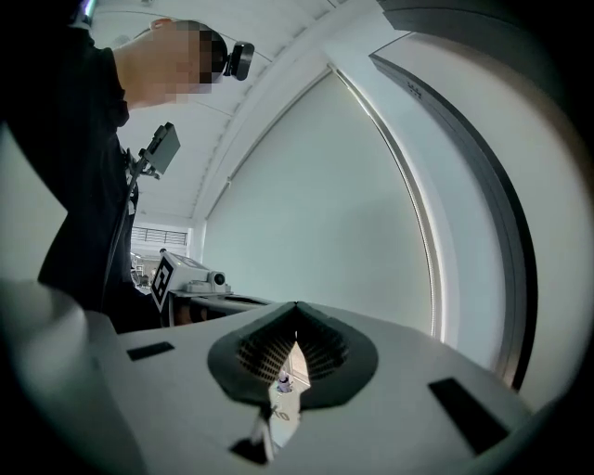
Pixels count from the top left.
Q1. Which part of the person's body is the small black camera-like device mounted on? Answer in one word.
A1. Head

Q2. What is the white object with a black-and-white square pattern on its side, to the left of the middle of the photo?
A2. It is a white handheld device with a square printed marker on its side.

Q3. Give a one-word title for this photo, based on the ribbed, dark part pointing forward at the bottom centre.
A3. Gripper

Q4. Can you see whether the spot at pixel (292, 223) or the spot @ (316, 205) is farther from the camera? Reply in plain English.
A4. Looks like the spot at pixel (292, 223).

